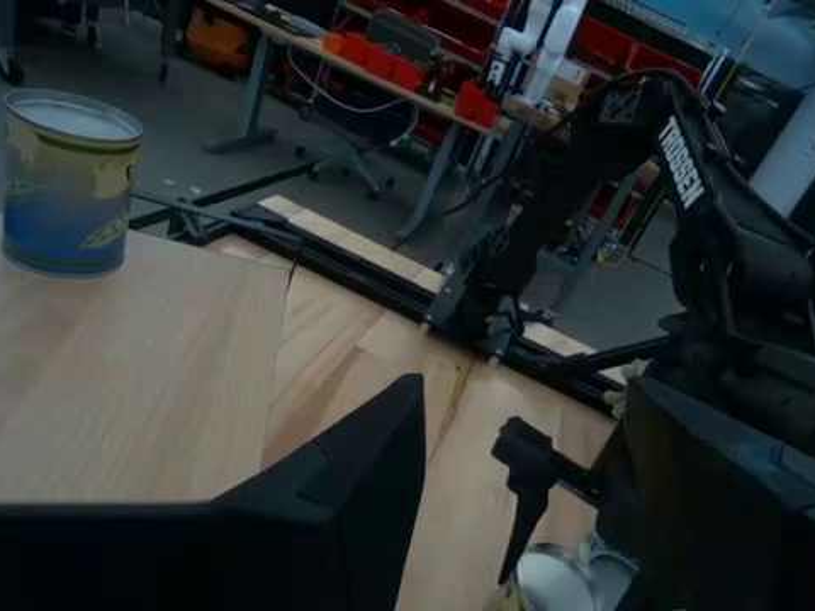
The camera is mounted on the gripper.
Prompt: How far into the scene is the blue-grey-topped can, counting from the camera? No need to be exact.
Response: roughly 311 millimeters

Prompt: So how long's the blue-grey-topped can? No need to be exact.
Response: roughly 114 millimeters

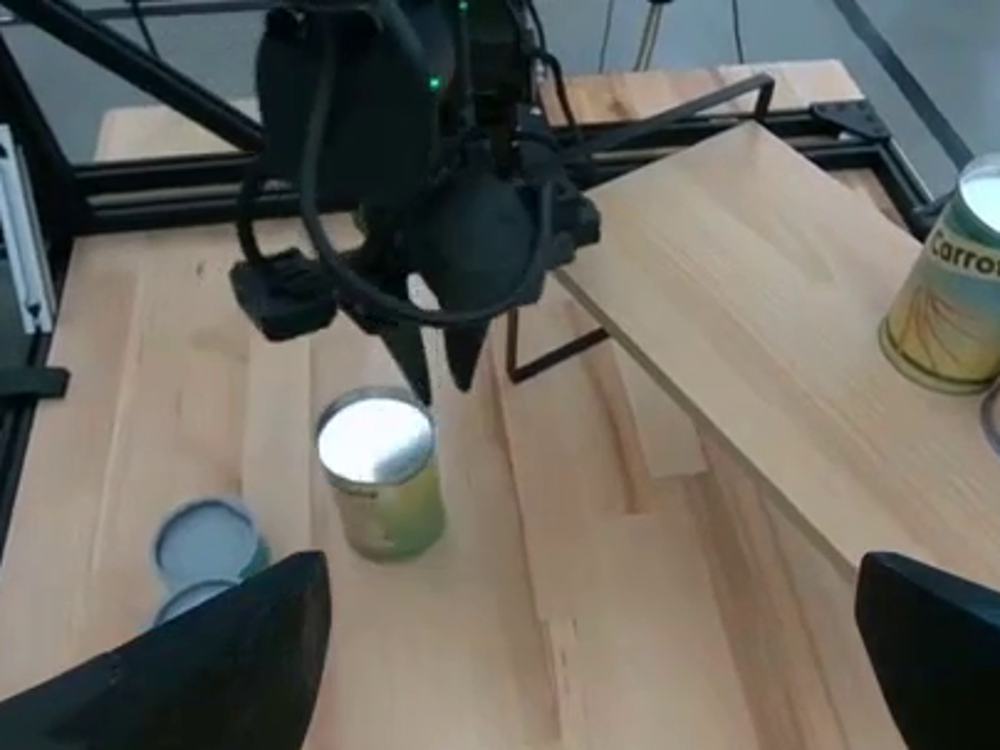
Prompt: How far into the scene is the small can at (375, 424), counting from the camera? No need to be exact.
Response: roughly 456 millimeters

